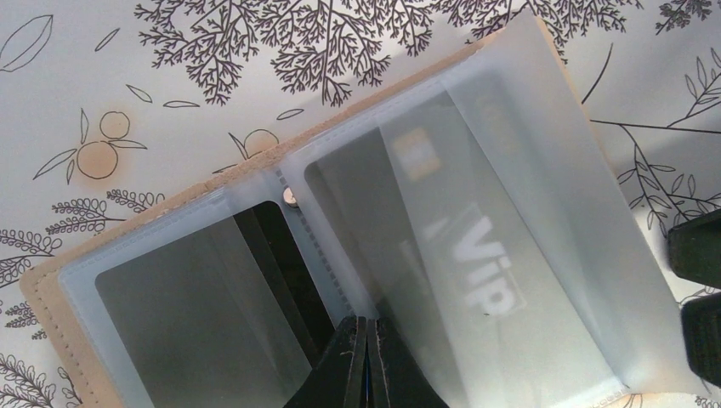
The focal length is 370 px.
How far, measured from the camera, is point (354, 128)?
104 mm

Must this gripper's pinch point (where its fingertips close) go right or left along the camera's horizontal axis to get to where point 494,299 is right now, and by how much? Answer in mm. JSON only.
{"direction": "right", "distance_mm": 37}

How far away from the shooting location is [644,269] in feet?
0.342

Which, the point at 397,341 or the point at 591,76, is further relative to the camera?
the point at 591,76

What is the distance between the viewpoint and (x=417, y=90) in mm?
104

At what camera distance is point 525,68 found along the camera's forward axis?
4.10 inches

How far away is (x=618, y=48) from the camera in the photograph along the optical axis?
10.4 cm

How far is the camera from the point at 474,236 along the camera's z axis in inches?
4.26

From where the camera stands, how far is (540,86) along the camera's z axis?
0.104 m

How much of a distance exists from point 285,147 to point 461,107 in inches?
2.01

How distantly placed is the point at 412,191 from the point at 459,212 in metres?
0.015

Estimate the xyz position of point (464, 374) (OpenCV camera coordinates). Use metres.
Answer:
(0.031, 0.052, 0.112)

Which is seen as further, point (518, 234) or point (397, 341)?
point (518, 234)

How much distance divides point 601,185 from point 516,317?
4.5 cm

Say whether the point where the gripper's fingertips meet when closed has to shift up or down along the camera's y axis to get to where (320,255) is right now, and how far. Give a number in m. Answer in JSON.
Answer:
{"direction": "up", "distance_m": 0.020}

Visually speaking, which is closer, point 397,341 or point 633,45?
point 397,341

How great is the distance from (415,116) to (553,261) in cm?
5.9

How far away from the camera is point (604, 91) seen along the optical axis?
105 mm

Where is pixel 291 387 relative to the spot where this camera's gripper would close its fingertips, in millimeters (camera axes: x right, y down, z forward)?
(-22, 17, 8)

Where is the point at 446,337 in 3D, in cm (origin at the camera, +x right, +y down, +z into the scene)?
(2.6, 4.1, 11.1)

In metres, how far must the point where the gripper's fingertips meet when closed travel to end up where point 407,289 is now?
0.020

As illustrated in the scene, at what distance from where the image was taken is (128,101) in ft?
0.335

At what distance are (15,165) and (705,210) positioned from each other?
19.9 centimetres

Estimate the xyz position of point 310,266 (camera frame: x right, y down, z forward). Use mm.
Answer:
(-14, 18, 103)
